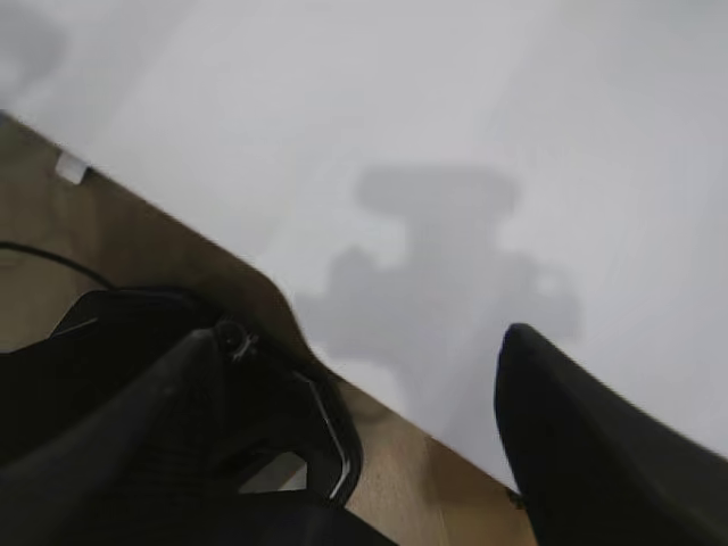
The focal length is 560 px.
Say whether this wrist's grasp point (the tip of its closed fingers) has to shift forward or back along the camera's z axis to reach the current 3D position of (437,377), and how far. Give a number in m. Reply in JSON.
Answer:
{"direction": "forward", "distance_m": 0.166}

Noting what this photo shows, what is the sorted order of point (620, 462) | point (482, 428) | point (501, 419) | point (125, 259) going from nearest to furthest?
1. point (620, 462)
2. point (501, 419)
3. point (482, 428)
4. point (125, 259)

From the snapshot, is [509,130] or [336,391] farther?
[336,391]

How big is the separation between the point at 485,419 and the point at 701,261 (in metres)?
0.140

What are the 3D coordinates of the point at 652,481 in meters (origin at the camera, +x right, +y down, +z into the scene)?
(0.034, 0.027, 0.067)

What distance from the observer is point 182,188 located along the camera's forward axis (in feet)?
1.045

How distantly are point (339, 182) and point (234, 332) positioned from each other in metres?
0.580

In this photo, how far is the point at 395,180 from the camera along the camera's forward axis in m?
0.312

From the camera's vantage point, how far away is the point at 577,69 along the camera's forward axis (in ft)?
1.057

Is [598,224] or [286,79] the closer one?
[598,224]

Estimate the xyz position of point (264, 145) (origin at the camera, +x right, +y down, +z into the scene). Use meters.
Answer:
(-0.059, -0.062, 0.321)

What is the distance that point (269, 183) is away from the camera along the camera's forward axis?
0.316 metres

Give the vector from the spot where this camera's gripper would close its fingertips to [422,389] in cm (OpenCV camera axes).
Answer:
(3.0, 4.5, 16.5)

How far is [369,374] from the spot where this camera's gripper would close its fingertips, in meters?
0.173

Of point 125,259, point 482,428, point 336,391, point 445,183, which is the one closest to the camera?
point 482,428

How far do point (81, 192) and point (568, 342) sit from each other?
103.3cm

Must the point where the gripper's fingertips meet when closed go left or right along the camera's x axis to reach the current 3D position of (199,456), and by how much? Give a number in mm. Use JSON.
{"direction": "left", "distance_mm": 30}

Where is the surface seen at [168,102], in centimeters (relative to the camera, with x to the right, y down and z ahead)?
(-11.6, -8.8, 33.1)

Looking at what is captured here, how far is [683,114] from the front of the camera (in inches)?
12.29

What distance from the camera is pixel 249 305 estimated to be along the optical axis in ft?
3.308

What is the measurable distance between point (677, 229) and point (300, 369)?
2.119 feet

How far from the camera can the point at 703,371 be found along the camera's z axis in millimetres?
280

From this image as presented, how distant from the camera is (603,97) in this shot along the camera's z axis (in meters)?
0.317

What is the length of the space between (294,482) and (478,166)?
60.5 cm

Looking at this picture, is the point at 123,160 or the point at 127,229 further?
the point at 127,229

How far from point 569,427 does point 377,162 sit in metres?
0.244

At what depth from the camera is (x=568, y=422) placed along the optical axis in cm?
8.6
